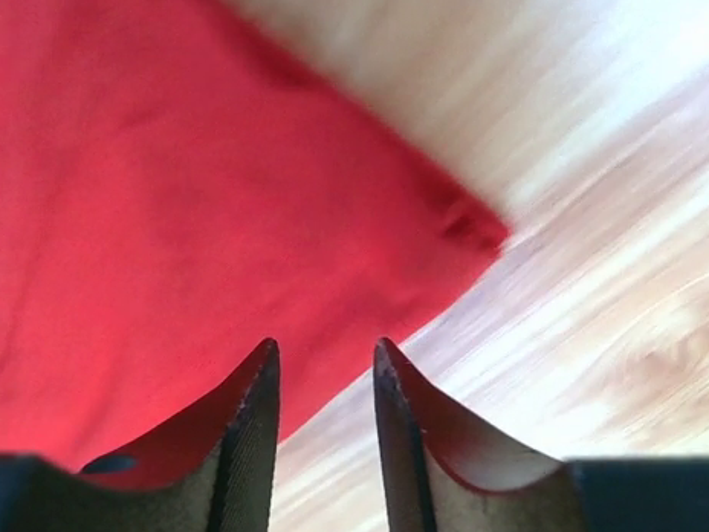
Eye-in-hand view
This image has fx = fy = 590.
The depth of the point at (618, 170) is 0.141 meters.
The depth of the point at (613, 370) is 0.175 meters.
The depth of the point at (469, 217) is 0.154 meters.
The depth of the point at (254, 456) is 0.092 meters.
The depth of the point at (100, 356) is 0.209 meters.
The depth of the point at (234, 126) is 0.149 meters.
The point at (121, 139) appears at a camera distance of 0.157 meters.
